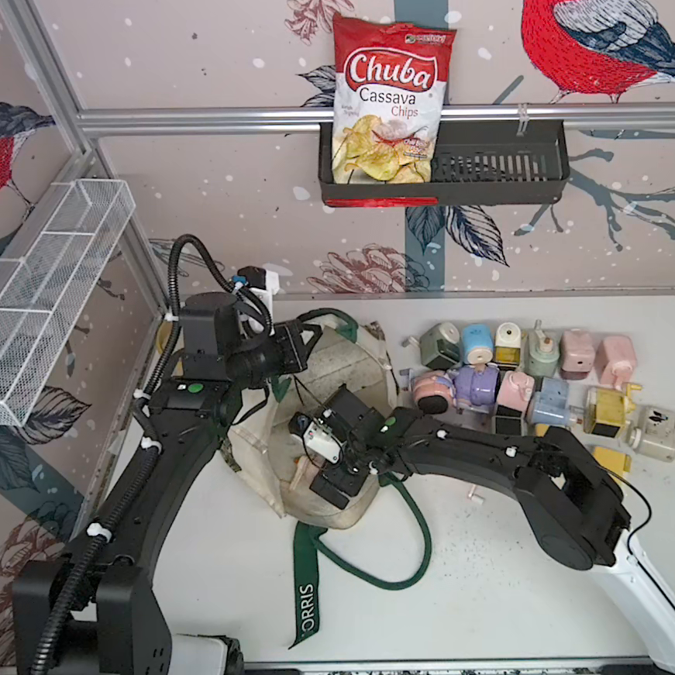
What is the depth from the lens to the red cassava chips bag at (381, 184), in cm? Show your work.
Real size ≈ 15.8 cm
Opposite edges: (332, 184), (430, 184)
Size in the image = 430 - 332 = 98 px
Focal length ≈ 560 px
Distance = focal length * real size / size in the image = 560 * 15.8 / 98 = 90.3 cm
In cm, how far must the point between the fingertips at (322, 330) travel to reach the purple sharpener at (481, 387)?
33.7
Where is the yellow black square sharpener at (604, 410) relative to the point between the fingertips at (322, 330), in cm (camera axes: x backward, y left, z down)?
-17.3, -47.2, 13.7
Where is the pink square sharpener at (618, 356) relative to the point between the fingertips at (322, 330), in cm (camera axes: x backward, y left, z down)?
-21.4, -51.1, 4.4
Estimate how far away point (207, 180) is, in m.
1.065
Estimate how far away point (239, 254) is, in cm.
119.4
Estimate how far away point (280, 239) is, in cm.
116.8
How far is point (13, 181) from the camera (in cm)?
83.0
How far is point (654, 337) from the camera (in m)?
1.159
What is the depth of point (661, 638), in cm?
62.3
